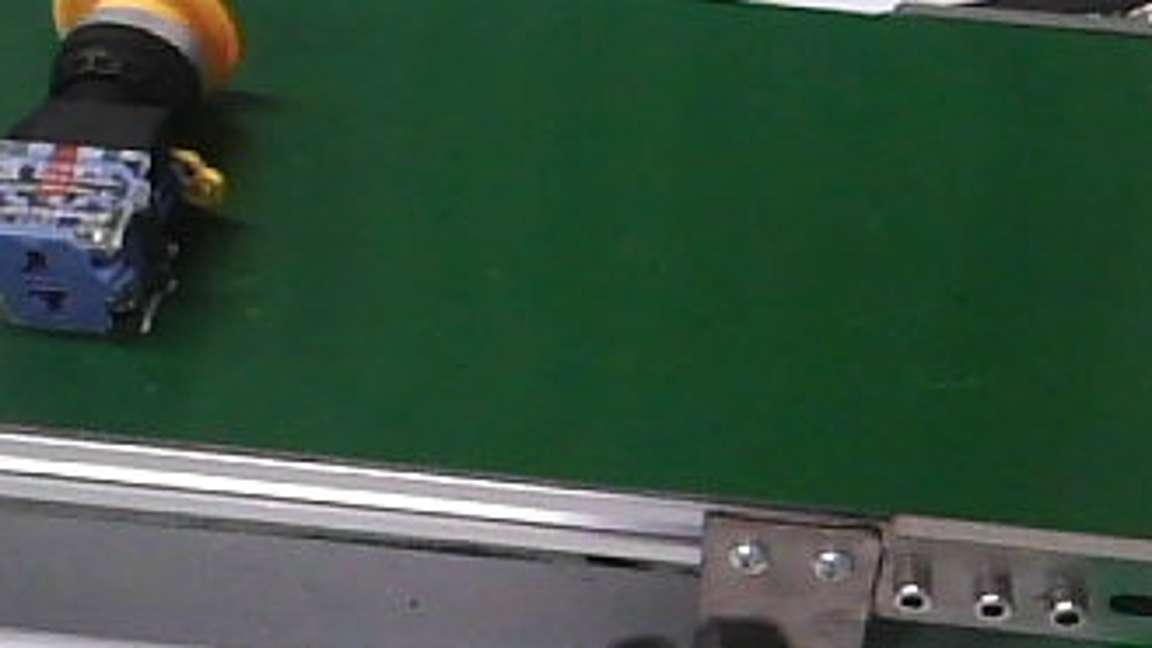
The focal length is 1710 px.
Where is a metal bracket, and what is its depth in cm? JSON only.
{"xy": [800, 572], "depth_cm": 32.0}
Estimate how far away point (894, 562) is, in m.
0.314
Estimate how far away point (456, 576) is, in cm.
34.9
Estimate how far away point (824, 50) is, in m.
0.386
